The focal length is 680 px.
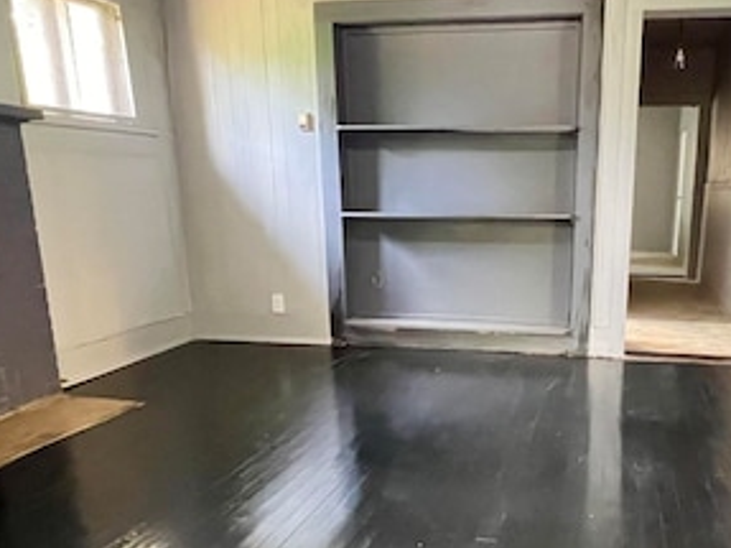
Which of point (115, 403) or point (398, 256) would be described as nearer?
point (115, 403)

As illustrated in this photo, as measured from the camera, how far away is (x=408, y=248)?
4733mm

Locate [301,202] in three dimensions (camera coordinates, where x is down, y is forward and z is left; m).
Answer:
(-0.45, 4.80, 0.37)

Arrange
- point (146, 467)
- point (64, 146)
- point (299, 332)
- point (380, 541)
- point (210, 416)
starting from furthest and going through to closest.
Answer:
point (299, 332)
point (64, 146)
point (210, 416)
point (146, 467)
point (380, 541)

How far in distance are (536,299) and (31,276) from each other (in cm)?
287

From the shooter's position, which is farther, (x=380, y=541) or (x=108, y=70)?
(x=108, y=70)

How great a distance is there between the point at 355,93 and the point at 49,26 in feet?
5.60

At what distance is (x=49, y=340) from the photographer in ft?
13.0

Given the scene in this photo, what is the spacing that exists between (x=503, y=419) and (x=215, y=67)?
3.11 meters

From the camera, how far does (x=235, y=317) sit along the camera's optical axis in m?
5.12

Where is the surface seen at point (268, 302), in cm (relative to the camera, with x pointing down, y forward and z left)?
(23, 500, 63)

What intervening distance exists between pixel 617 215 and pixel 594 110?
0.64m

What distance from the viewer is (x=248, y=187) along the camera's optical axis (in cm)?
494

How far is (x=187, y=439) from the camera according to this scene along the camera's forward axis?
3167 mm

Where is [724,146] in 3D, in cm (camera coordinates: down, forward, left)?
(-133, 666, -376)

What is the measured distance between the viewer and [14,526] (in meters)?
2.44

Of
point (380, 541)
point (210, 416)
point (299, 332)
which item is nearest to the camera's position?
point (380, 541)

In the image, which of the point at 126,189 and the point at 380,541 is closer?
the point at 380,541

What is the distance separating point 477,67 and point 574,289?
154cm

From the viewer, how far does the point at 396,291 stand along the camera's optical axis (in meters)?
4.80

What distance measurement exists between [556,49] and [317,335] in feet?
8.10

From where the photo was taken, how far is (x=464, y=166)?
4531 mm

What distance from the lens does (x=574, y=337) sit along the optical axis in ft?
14.0
